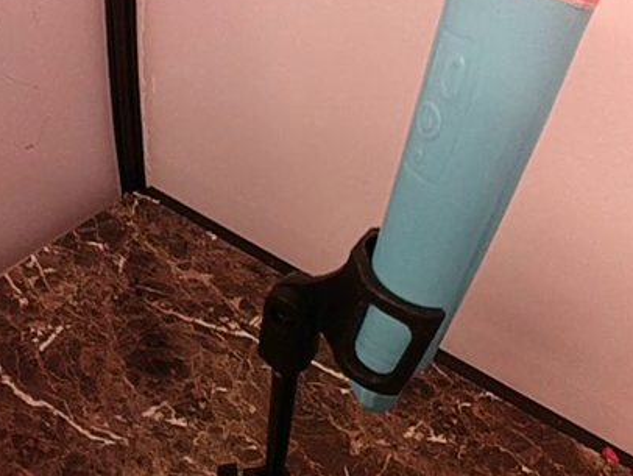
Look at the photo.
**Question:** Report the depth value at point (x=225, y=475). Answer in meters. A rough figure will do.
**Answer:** 0.29 meters.

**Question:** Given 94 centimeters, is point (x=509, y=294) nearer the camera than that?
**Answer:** Yes.

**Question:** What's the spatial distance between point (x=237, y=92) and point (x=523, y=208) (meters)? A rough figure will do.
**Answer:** 0.34 meters.

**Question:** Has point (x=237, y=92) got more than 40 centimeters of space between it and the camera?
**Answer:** Yes.

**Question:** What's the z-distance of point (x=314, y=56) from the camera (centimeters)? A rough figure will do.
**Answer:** 51 centimeters.

